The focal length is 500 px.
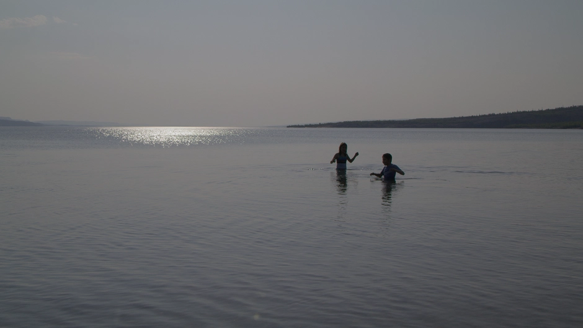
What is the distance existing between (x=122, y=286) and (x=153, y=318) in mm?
1467

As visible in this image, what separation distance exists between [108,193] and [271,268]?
11990 millimetres

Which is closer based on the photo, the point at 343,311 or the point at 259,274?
the point at 343,311

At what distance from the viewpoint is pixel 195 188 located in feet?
68.6

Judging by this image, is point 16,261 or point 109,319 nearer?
point 109,319

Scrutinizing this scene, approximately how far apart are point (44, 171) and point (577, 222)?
25.8 m

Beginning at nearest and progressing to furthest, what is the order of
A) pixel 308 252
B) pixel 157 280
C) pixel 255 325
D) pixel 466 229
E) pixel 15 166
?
1. pixel 255 325
2. pixel 157 280
3. pixel 308 252
4. pixel 466 229
5. pixel 15 166

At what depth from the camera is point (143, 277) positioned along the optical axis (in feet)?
27.5

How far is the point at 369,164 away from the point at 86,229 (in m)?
25.8

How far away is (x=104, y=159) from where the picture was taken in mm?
39031

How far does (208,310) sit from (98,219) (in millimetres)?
7841

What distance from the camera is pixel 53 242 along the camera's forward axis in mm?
10875

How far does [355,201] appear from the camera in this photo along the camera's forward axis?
17.2m

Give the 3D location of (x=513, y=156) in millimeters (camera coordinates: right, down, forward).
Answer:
(18610, -623, 42219)

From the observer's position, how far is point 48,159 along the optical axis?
3841 centimetres

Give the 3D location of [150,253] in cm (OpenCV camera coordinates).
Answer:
(-276, 176, 988)

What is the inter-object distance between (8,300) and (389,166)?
18.7 meters

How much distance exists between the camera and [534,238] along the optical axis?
11.2 metres

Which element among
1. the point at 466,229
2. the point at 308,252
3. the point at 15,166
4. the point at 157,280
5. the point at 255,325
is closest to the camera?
the point at 255,325

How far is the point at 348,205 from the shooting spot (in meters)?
16.3

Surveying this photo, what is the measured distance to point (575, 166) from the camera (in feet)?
103

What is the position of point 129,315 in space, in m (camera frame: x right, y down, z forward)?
(-2.18, 2.04, 6.79)

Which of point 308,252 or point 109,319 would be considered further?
point 308,252
